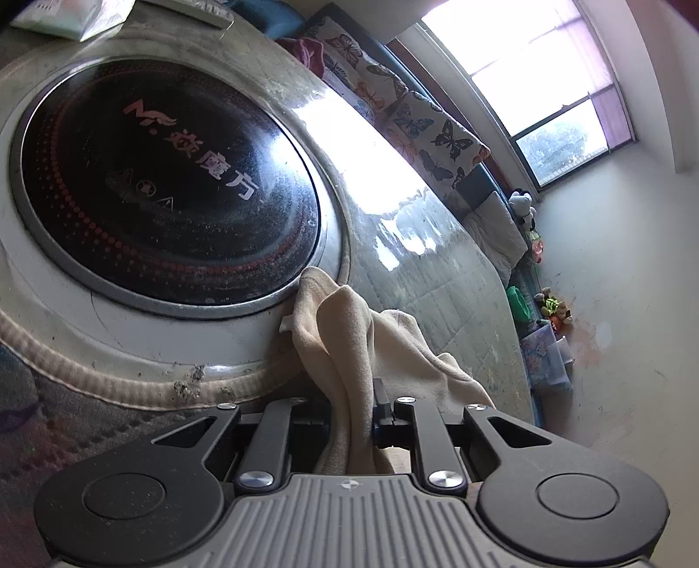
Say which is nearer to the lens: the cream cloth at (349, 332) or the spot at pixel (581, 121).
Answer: The cream cloth at (349, 332).
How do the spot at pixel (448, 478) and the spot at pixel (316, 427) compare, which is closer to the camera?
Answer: The spot at pixel (448, 478).
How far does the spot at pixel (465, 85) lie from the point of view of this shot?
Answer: About 1.947 m.
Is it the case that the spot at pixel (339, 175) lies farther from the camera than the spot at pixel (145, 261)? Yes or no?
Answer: Yes.
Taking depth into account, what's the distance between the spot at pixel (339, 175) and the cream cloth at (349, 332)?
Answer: About 0.214 m.
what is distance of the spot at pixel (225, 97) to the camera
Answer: About 0.218 m.
